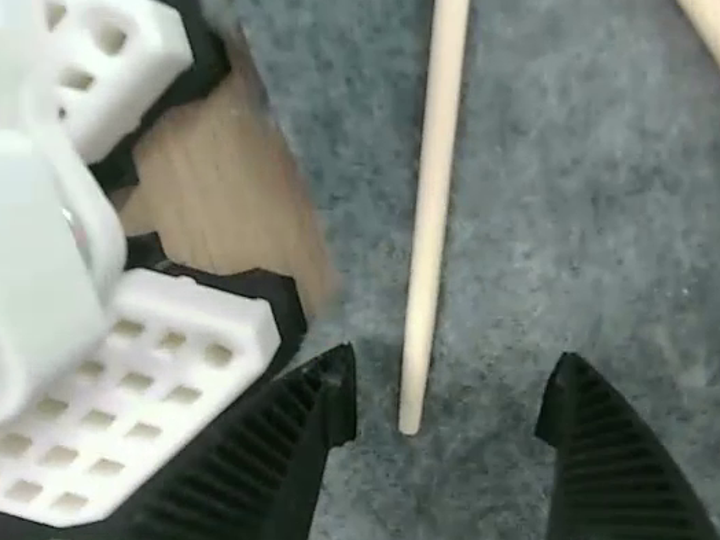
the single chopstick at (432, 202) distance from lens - 121 mm
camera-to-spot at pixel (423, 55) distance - 119 mm
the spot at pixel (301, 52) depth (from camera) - 120 mm
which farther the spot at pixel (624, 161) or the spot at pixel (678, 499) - The spot at pixel (624, 161)
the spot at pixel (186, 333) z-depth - 112 mm
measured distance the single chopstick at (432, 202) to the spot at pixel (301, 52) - 38 mm
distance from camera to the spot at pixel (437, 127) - 117 mm
